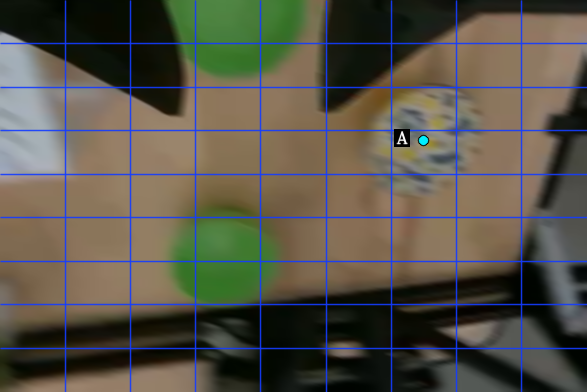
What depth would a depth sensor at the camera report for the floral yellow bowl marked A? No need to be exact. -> 18 inches
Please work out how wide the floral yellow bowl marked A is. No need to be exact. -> 4 inches
